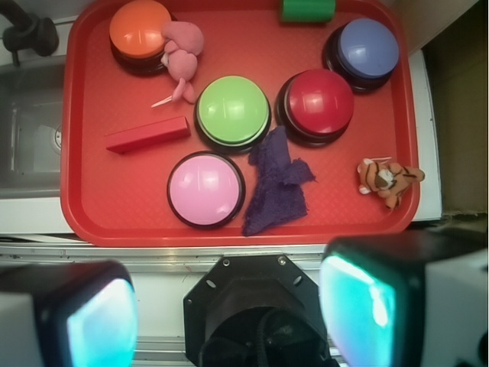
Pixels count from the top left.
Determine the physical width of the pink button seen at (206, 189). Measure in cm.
8.1 centimeters.
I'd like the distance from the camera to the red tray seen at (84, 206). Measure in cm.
28.3 centimeters.
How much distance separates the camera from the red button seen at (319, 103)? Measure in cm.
26.2 centimeters.
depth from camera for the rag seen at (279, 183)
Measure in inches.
10.4 inches.
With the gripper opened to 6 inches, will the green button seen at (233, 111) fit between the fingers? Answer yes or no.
Yes.
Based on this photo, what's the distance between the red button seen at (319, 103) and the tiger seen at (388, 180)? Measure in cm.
10.9 centimeters.
